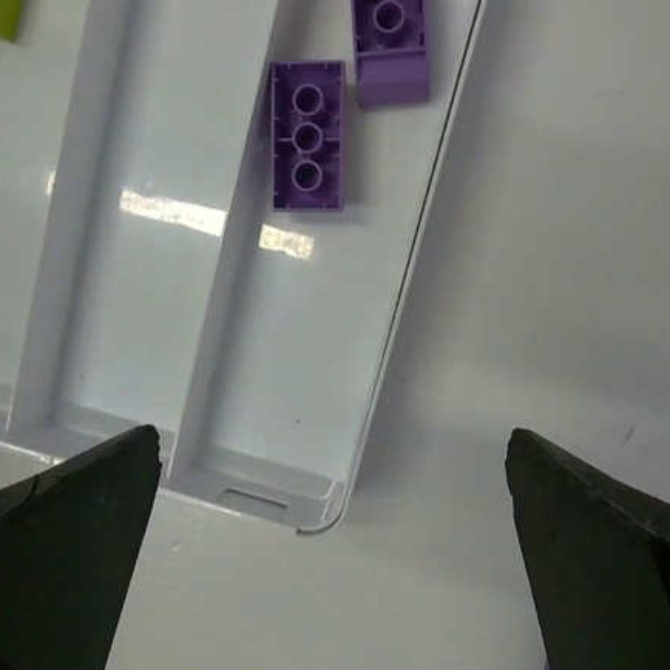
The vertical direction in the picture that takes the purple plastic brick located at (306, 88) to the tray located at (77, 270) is down.
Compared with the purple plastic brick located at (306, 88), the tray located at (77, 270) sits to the left in the photo.
